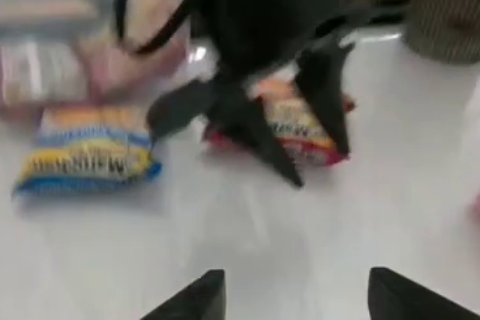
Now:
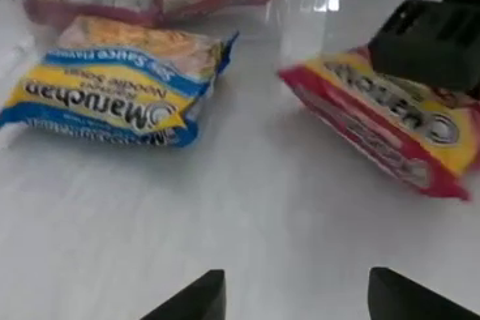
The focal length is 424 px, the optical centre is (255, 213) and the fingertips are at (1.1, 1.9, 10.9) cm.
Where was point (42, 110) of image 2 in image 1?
[47, 179]
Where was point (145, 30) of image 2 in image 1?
[97, 109]
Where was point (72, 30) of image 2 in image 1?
[47, 121]
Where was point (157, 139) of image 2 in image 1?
[133, 179]
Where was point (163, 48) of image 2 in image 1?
[115, 119]
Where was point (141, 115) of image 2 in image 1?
[119, 166]
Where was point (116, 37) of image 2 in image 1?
[80, 119]
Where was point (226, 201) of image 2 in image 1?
[190, 210]
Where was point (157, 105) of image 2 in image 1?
[127, 156]
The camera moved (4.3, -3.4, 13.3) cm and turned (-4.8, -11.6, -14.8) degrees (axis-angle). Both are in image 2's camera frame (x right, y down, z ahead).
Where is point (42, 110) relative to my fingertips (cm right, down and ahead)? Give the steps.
Match in image 1: (47, 179)
Lens distortion: small
Without the rotation = (47, 179) rotated by (4.8, 11.6, 14.8) degrees = (161, 108)
Parallax in x = 161 − 42 = 119 px
Pixels from centre = 161 − 255 = -94 px
Depth = (focal length × move right − pixels from centre × move ahead) ÷ parallax = (424 × 4.3 − (-94) × 13.3) ÷ 119 = (1823.2 − (-1250.2)) ÷ 119 = 3073.4 ÷ 119 = 25.8 cm
Right of the camera = (x − centre x) × depth ÷ focal length = (42 − 255) × 25.8 ÷ 424 = -13.0 cm
Down from the camera = (y − centre y) × depth ÷ focal length = (110 − 213) × 25.8 ÷ 424 = -6.3 cm
Offset = (right, down, depth) − fingertips = (-13.0, -6.3, 25.8) − (1.1, 1.9, 10.9) = (-14.1, -8.2, 14.9) cm
Between the fingers? no
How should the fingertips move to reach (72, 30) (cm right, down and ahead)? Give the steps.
Match in image 1: (47, 121)
Lens distortion: small
Without the rotation = (47, 121) rotated by (4.8, 11.6, 14.8) degrees = (173, 53)
Parallax in x = 173 − 72 = 101 px
Pixels from centre = 173 − 255 = -82 px
Depth = (focal length × move right − pixels from centre × move ahead) ÷ parallax = (424 × 4.3 − (-82) × 13.3) ÷ 101 = (1823.2 − (-1090.6)) ÷ 101 = 2913.8 ÷ 101 = 28.8 cm
Right of the camera ≈ -12.6 cm
Down from the camera ≈ -12.5 cm
Offset = (right, down, depth) − fingertips = (-12.6, -12.5, 28.8) − (1.1, 1.9, 10.9) = (-13.7, -14.4, 17.9) cm
Between the fingers? no
